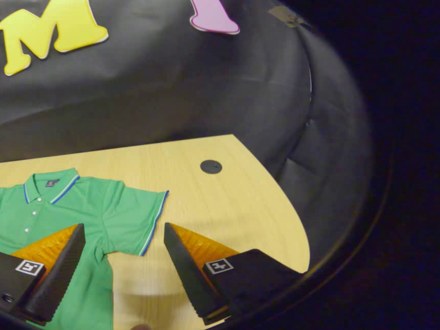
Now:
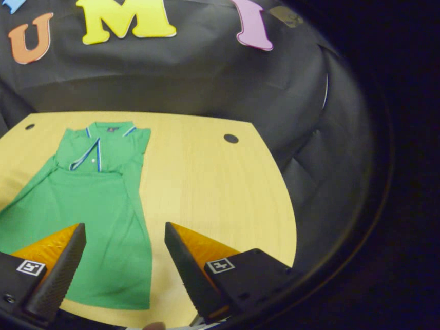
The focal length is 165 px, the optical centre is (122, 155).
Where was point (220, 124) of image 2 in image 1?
[191, 148]
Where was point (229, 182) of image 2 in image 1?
hidden
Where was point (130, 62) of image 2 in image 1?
[58, 88]
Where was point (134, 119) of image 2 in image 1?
[80, 163]
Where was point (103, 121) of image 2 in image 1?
[43, 172]
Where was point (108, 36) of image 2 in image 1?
[29, 59]
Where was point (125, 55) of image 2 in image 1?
[51, 80]
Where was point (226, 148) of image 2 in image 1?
[206, 181]
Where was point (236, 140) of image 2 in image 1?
[218, 167]
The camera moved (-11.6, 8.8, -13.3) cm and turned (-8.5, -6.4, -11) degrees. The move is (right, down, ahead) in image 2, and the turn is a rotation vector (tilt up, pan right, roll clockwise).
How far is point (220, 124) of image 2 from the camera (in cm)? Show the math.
Same point in image 1: (191, 148)
Lens distortion: too large to triangulate
Depth ≈ 55.4 cm
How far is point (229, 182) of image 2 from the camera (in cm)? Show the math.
Same point in image 1: hidden, so can't triangulate
Depth ≈ 33.7 cm
